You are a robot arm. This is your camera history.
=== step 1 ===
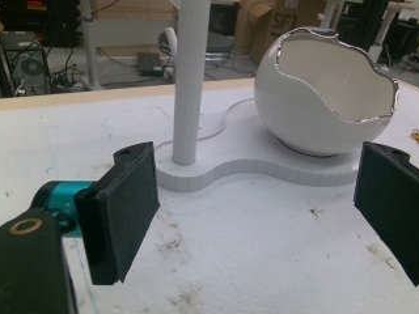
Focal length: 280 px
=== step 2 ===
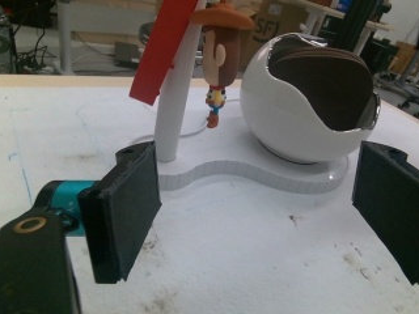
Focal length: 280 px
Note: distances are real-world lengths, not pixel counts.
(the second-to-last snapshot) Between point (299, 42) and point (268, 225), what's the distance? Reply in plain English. Just about 18.4 cm.
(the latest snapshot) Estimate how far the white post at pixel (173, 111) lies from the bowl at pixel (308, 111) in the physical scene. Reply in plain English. About 10.4 cm, straight-line.
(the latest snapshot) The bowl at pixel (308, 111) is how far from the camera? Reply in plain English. The camera is 21.8 cm from the bowl at pixel (308, 111).
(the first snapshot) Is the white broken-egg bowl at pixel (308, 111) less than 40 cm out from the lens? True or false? True.
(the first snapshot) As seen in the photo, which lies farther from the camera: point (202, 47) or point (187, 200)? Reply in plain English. Point (187, 200) sits farther back.
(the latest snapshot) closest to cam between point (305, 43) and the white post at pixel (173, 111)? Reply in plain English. Going with the white post at pixel (173, 111).
